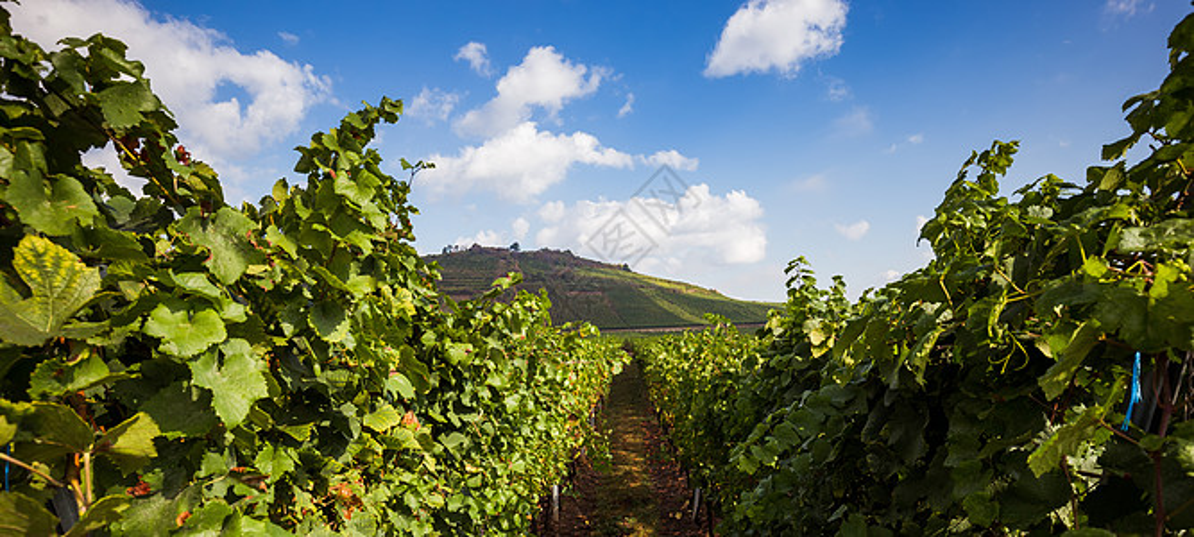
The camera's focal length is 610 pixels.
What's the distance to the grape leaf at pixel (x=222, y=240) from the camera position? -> ~83.5 cm
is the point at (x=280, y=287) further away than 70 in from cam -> No
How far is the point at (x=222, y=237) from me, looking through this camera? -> ~83.6 cm
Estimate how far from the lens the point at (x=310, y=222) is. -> ~98.3 cm
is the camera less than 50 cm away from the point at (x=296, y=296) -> No
